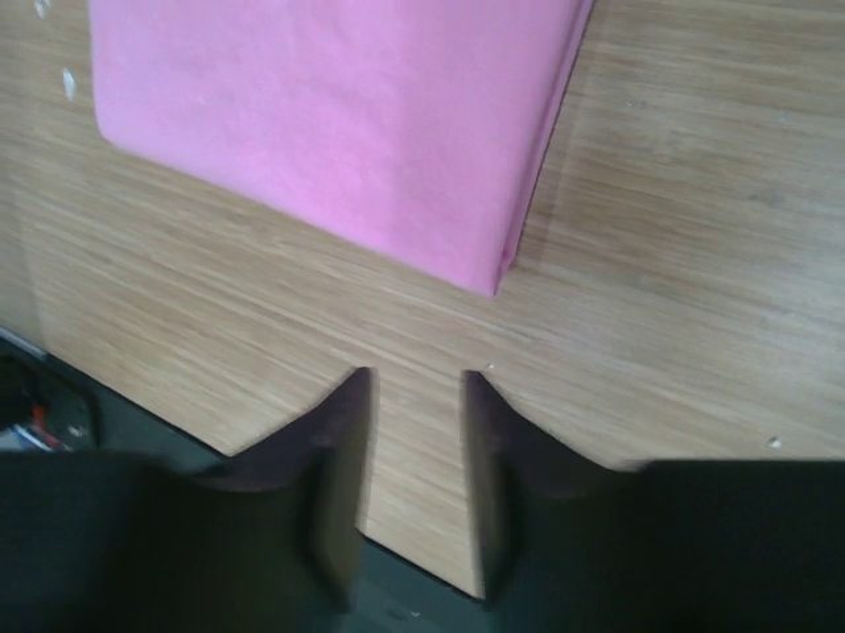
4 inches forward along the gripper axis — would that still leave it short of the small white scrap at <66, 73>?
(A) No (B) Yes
B

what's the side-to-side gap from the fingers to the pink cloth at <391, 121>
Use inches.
left by 0.4 inches

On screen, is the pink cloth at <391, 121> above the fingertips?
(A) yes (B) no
A

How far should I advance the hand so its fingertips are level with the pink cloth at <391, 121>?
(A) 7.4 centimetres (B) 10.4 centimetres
B

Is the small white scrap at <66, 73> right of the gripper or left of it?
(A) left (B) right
A

